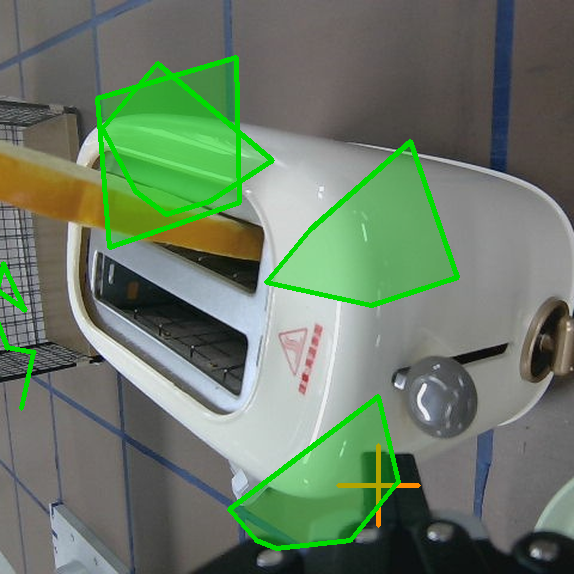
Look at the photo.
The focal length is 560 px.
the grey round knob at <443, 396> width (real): 22 millimeters
